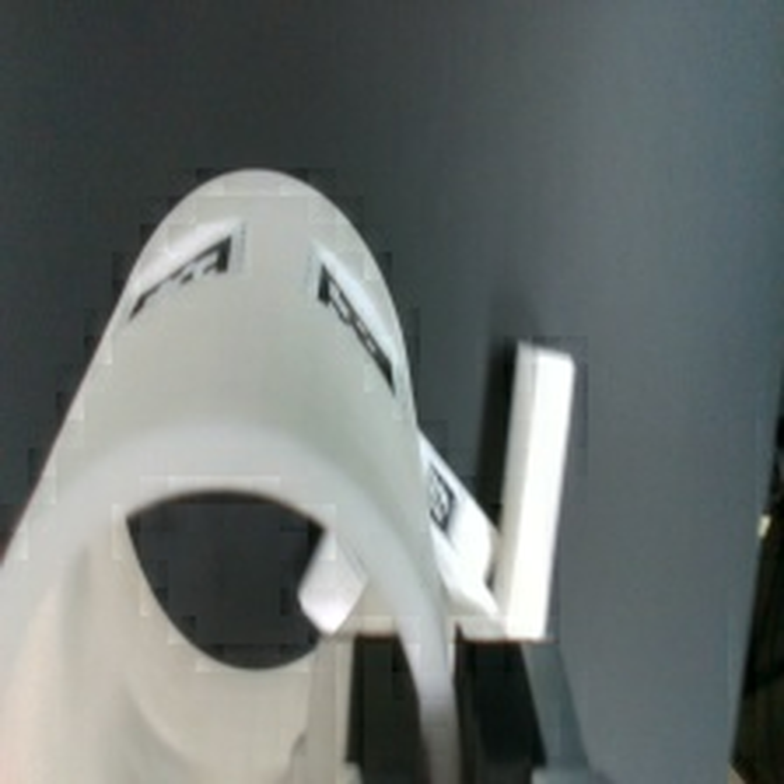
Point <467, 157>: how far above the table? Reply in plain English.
Its height is 0.0 in.
